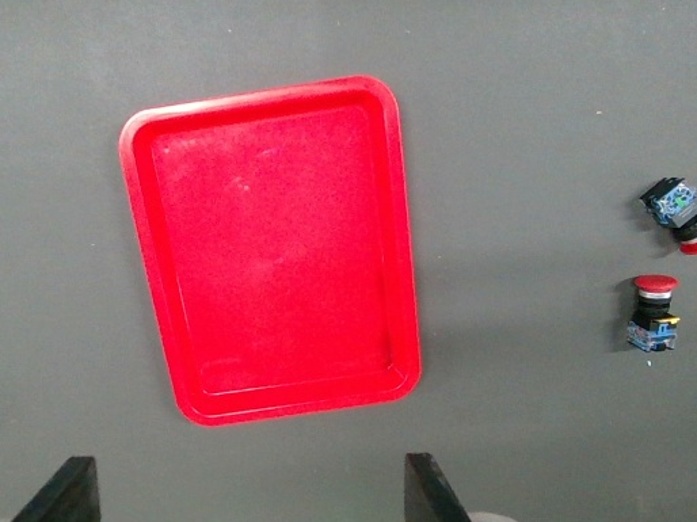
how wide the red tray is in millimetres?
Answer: roughly 267 mm
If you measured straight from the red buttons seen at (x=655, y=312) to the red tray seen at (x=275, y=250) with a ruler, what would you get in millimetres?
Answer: roughly 405 mm
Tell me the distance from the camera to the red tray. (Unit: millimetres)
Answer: roughly 549 mm
